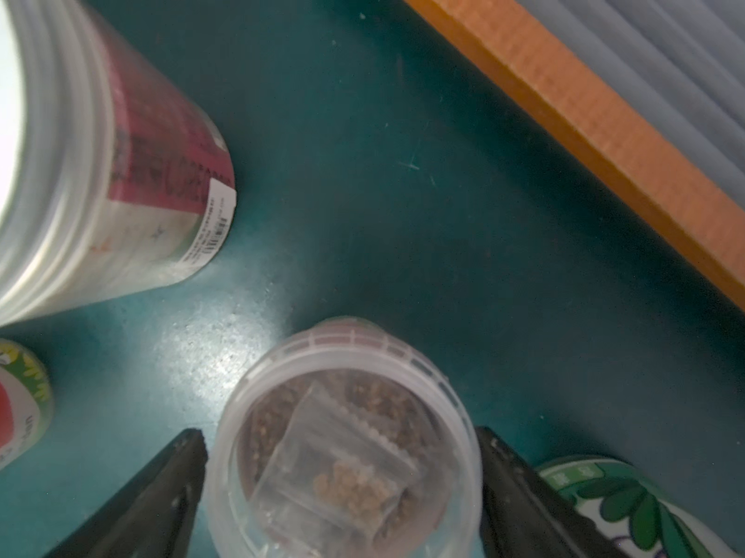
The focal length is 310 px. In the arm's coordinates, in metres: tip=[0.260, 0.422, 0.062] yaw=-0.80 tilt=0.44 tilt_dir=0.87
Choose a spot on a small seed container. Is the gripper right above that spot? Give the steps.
Small seed container: at (344, 443)
Spot straight below the gripper: (332, 449)
Offset right in the picture: about 0.003 m
Offset up in the picture: about 0.011 m
Picture right, in the arm's axes = (cos(yaw), sin(yaw)) = (cos(-0.80), sin(-0.80)) = (0.697, -0.717)
Picture up, in the arm's axes = (-sin(yaw), cos(yaw)) = (0.717, 0.697)
Move = offset right * picture right + offset up * picture up = 0.003 * (0.697, -0.717) + 0.011 * (0.717, 0.697) = (0.010, 0.006) m
New position = tip + move = (0.260, 0.422) + (0.010, 0.006) = (0.270, 0.428) m
Length of the move = sqrt(0.010^2 + 0.006^2) = 0.012 m
Lined up (within 0.02 m)? 0.012 < 0.02, so yes
